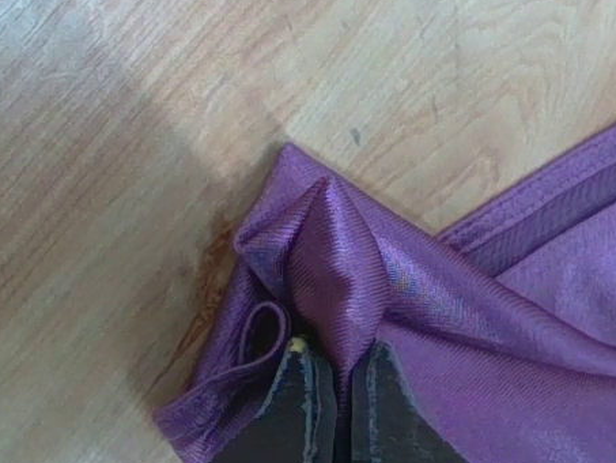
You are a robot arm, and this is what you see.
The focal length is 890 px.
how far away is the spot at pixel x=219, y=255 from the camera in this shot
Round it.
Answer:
Somewhere near 15 cm.
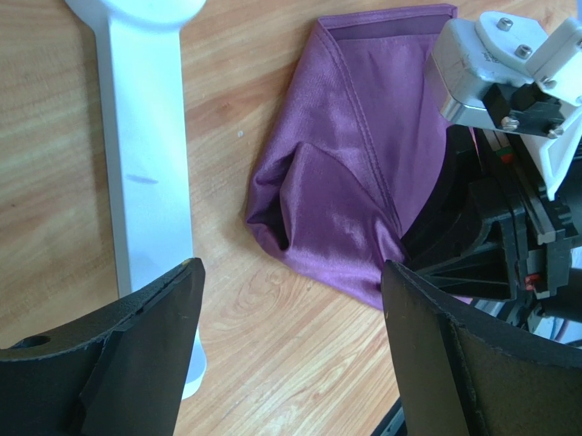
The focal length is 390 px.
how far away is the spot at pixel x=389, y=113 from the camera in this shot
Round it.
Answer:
Somewhere near 29 cm.
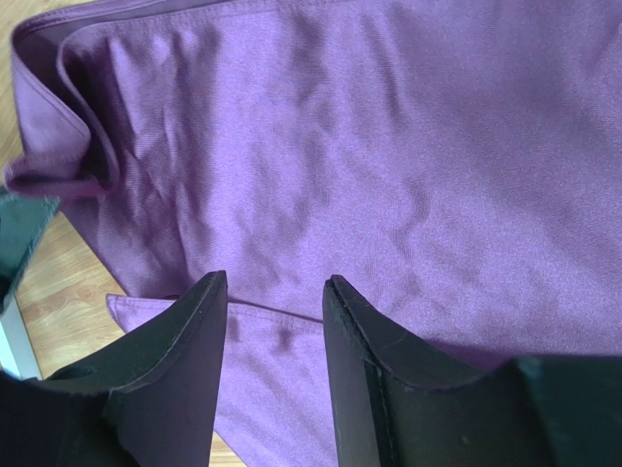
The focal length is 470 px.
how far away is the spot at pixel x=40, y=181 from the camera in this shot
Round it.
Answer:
Somewhere near 24 cm.
